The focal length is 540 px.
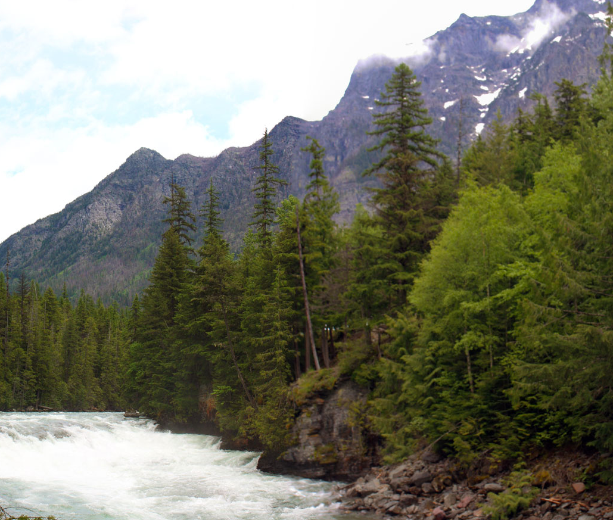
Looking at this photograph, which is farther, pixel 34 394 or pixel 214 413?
pixel 34 394

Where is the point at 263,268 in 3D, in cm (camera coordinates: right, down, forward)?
(-282, 58, 3449)

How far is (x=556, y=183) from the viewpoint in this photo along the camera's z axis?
23.1 meters

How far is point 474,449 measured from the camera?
18.9 meters

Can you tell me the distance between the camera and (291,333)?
3239 cm

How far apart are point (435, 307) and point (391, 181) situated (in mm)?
10464

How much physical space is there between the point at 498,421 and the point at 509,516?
3.94 m

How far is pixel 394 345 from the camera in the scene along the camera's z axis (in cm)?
2360

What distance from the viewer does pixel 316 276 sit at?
33.5 meters

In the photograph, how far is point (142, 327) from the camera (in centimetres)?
4723

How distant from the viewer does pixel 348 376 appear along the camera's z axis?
27.7 m

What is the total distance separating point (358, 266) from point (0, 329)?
54220 millimetres

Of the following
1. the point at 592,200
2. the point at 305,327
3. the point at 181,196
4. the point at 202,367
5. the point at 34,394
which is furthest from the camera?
the point at 34,394

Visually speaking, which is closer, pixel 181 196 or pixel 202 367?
pixel 202 367

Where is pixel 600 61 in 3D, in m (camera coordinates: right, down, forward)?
(8.10, -5.47, 15.05)

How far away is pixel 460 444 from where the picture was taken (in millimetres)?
18726

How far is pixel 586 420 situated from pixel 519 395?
1.82m

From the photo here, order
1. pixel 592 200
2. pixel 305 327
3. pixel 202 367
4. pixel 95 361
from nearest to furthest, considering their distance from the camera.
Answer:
pixel 592 200 < pixel 305 327 < pixel 202 367 < pixel 95 361

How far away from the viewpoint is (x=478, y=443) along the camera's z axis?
18.7 m

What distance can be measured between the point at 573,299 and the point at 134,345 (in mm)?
42073

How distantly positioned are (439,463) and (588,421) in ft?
20.9

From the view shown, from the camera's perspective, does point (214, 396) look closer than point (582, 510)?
No

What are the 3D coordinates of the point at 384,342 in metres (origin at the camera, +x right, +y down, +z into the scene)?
(3.96, 4.22, 27.53)
